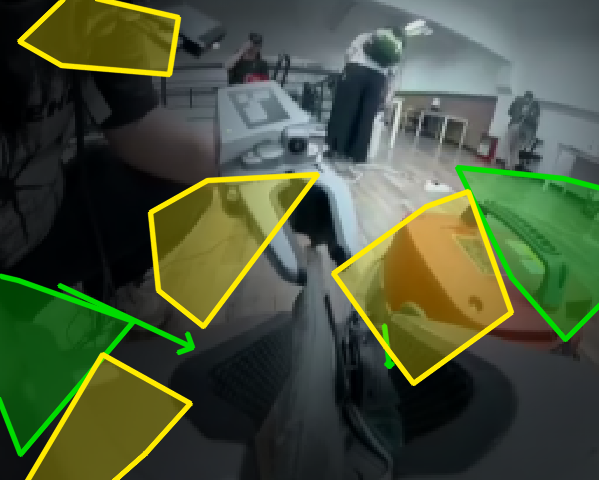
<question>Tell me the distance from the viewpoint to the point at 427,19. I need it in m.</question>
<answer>The camera is separated from the point at 427,19 by 1.95 m.</answer>
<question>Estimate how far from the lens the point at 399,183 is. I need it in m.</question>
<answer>In this image, the depth of the point at 399,183 is roughly 1.60 m.</answer>
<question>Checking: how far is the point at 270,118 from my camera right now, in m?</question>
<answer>Relative to the camera, the point at 270,118 sits at a depth of 0.19 m.</answer>
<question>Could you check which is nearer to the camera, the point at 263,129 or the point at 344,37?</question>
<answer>Checking the point at 263,129 against the point at 344,37, the one with less depth is the point at 263,129.</answer>
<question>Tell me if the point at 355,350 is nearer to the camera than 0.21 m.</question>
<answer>yes</answer>
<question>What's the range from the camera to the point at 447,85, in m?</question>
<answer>From the lens, the point at 447,85 is about 3.75 m away.</answer>
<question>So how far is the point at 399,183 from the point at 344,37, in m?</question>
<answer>The point at 344,37 lies at a distance from the point at 399,183 of about 5.33 m.</answer>
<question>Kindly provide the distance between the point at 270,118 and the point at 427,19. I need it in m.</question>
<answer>The point at 270,118 and the point at 427,19 are 4.29 m apart.</answer>
